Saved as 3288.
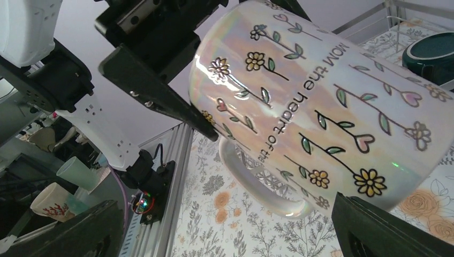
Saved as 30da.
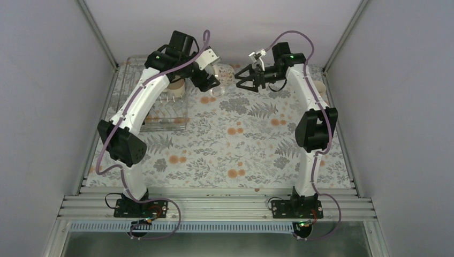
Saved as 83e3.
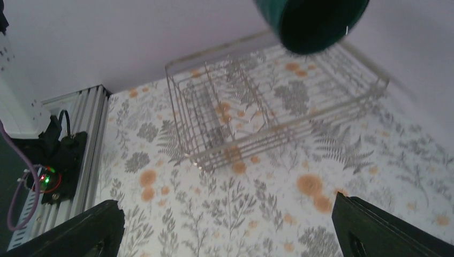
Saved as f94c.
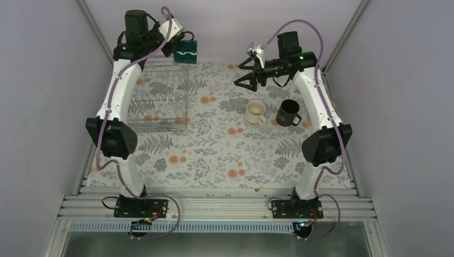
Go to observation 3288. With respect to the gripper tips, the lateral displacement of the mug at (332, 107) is 41 mm right.
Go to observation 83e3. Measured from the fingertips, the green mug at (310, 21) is 220 mm away.
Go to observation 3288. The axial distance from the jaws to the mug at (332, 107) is 20 mm.
